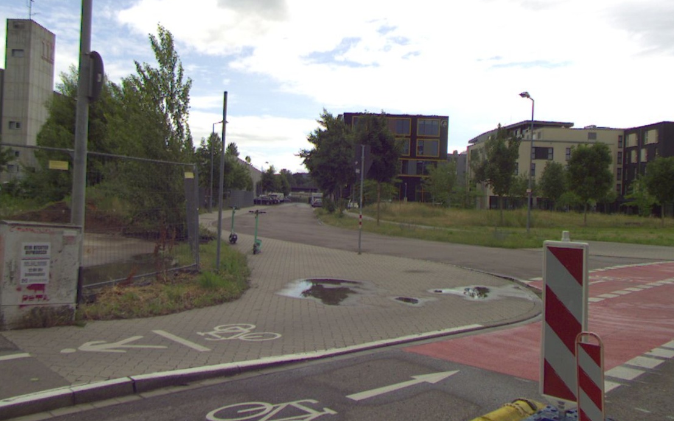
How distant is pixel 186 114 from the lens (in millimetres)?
18279

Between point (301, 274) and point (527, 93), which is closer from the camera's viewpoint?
point (301, 274)

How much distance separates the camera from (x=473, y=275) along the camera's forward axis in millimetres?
14192

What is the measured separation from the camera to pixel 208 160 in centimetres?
5602

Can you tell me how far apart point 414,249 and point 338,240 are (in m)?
3.49

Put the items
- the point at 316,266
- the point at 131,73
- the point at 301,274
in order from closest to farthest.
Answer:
the point at 301,274, the point at 316,266, the point at 131,73

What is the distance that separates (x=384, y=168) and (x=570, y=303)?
23.0 metres

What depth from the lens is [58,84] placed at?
35.8 metres

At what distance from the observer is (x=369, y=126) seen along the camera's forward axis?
3438 cm

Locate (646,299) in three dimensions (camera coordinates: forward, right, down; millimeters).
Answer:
(11514, 5496, 1527)

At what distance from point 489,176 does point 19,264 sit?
130ft

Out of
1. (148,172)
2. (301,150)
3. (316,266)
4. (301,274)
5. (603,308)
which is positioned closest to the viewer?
(603,308)

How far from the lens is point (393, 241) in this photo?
2436 centimetres

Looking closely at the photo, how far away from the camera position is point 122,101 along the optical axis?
58.2 ft

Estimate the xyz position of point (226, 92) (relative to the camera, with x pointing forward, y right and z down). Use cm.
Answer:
(1041, -194, -199)

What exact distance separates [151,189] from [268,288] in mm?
9488

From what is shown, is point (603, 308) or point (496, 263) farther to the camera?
point (496, 263)

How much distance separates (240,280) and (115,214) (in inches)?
497

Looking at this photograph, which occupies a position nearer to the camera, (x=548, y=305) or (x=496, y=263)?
(x=548, y=305)

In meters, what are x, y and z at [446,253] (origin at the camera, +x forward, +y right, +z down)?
(19.50, 3.38, 1.29)

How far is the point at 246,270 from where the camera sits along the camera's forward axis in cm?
1107

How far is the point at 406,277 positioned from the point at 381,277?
53cm

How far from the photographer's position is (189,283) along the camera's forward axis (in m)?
8.69
